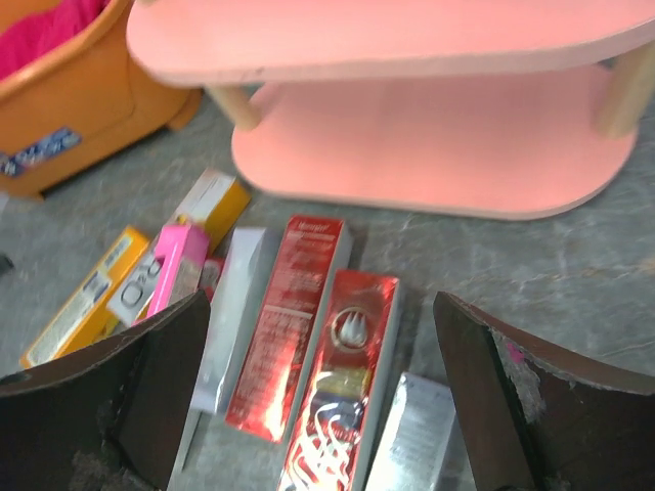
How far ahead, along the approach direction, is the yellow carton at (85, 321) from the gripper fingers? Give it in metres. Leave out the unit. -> 0.133
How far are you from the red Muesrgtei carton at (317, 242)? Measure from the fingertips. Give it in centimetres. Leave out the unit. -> 21.7
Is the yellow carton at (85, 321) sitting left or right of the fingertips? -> left
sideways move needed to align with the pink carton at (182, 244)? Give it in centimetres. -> left 12.9
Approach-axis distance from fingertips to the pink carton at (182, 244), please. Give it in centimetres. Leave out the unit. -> 16.0
